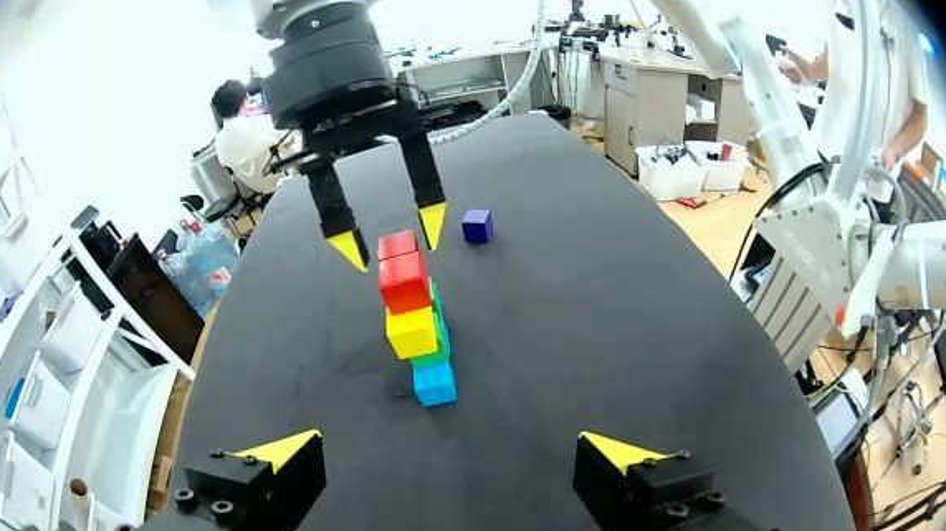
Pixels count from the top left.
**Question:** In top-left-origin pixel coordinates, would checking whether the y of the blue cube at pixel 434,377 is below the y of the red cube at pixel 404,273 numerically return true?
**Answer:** no

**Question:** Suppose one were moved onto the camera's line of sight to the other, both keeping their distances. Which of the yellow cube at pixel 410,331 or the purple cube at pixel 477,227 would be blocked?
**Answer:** the purple cube

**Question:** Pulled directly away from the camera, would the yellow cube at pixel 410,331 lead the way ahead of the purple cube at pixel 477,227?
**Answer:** no

